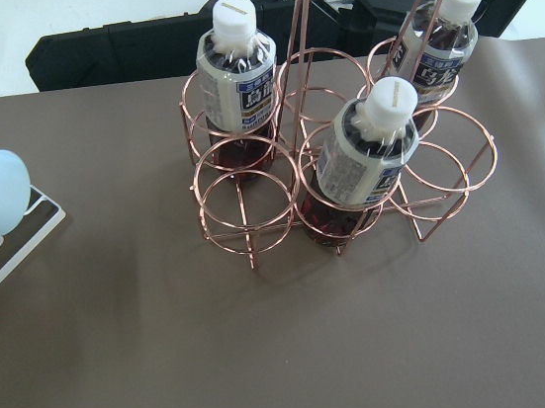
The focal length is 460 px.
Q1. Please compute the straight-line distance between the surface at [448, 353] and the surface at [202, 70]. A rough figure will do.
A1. Just about 34 cm.

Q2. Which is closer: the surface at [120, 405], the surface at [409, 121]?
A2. The surface at [409, 121] sits closer.

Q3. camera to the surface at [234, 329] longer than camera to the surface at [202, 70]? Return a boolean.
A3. true

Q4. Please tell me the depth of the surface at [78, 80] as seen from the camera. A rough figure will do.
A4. The surface at [78, 80] sits about 58 cm away.

